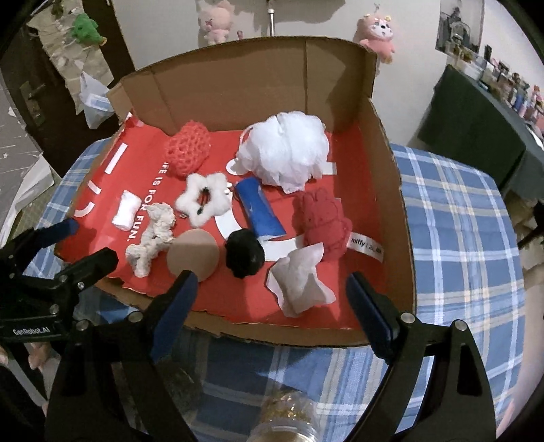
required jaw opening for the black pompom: 32 mm
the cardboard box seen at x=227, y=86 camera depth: 234 mm
